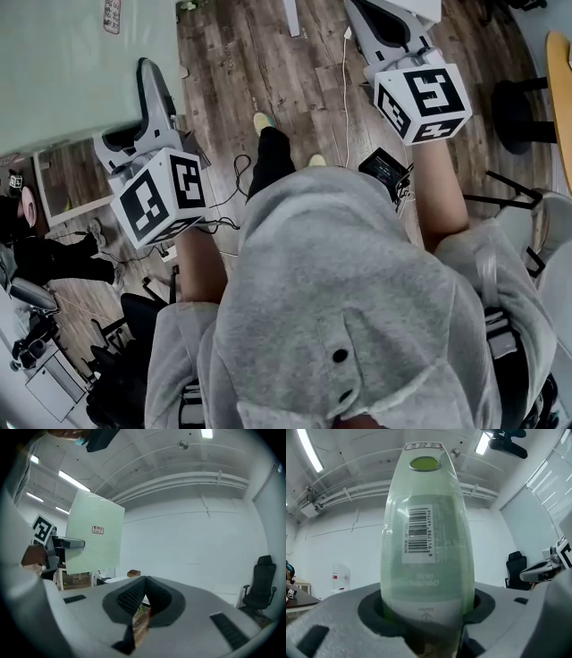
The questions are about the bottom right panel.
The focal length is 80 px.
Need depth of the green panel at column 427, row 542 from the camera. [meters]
0.07 m
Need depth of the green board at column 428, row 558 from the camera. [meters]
0.06 m
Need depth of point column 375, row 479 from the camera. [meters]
1.54 m
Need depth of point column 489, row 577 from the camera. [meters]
1.40 m
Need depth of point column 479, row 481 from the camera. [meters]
1.80 m
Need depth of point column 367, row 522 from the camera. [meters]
1.47 m
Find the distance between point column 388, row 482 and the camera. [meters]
1.19 m
